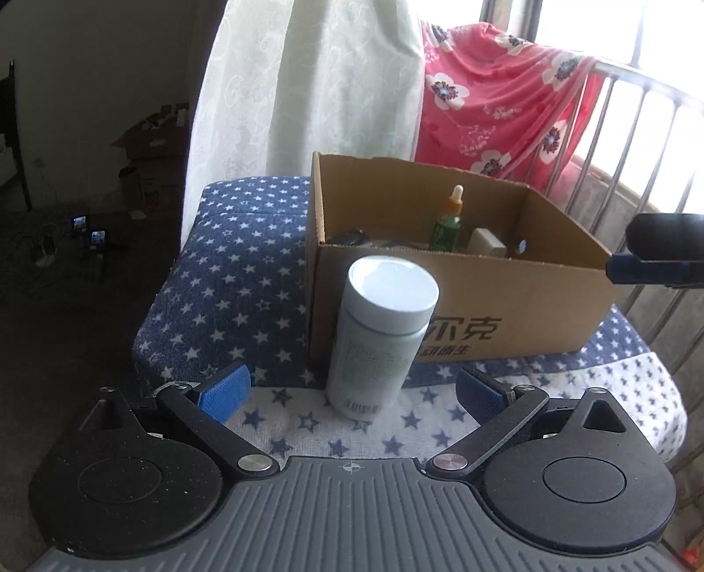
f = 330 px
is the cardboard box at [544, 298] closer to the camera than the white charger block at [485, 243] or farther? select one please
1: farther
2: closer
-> 2
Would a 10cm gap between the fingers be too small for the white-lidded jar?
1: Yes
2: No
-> 2
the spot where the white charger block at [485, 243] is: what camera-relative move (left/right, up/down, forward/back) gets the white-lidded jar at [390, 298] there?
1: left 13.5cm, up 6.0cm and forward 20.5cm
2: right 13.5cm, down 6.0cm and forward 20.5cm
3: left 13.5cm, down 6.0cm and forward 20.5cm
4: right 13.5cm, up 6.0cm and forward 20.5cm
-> 4
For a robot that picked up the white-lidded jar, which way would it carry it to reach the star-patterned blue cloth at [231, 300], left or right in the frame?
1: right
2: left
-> 2
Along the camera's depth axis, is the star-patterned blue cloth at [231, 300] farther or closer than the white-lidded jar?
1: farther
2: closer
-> 1
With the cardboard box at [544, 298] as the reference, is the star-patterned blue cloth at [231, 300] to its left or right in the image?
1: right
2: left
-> 2
